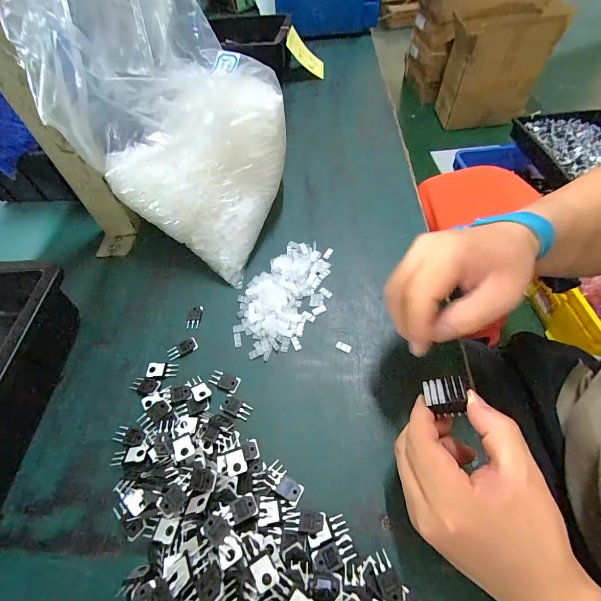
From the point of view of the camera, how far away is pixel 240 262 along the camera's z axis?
0.392 m

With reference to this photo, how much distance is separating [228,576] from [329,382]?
164 mm

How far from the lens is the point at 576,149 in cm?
134.5

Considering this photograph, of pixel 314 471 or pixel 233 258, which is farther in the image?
pixel 233 258

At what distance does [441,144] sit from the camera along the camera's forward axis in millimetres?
2202

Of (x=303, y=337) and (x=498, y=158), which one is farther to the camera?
(x=498, y=158)

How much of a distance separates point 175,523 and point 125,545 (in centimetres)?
5.4

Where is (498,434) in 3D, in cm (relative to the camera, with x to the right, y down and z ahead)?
(12.9, 8.7, 21.3)

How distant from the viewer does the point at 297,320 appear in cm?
35.5

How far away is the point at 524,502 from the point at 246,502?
0.186m

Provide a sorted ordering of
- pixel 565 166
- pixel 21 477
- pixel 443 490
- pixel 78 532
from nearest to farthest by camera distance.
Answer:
pixel 443 490 < pixel 78 532 < pixel 21 477 < pixel 565 166

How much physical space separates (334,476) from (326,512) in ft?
0.088

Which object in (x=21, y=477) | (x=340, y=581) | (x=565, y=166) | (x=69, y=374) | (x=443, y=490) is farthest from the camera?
(x=565, y=166)

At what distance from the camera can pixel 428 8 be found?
2024 millimetres

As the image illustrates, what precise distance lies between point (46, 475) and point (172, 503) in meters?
0.136

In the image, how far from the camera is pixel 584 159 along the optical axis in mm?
1331

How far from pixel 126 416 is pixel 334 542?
0.709 ft

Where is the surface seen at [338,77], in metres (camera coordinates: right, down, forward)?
(0.089, -0.526, 0.756)

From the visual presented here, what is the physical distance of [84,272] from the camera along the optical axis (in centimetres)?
42.4

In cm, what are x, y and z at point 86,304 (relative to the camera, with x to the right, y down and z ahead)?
(-26.6, 0.5, 39.3)

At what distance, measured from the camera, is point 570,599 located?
180 millimetres

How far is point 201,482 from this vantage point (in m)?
0.250
